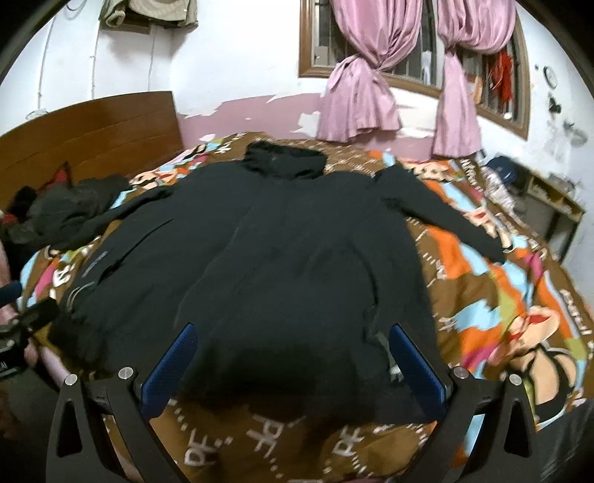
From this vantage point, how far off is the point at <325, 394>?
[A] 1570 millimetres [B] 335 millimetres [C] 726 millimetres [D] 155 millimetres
D

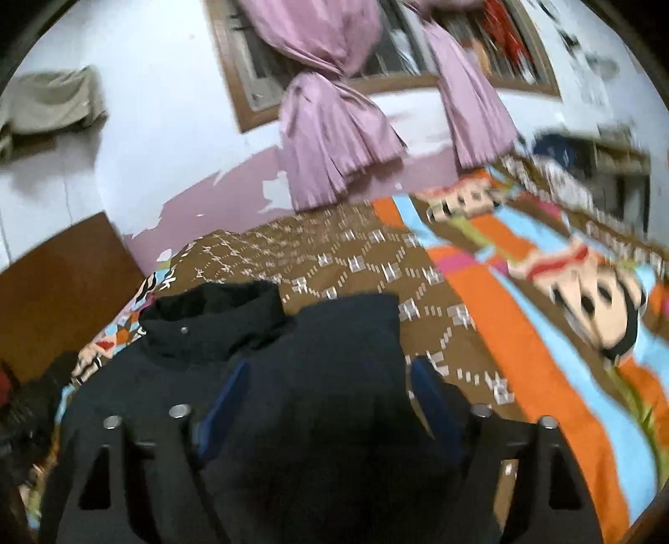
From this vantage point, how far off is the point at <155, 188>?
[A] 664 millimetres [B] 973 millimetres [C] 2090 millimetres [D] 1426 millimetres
B

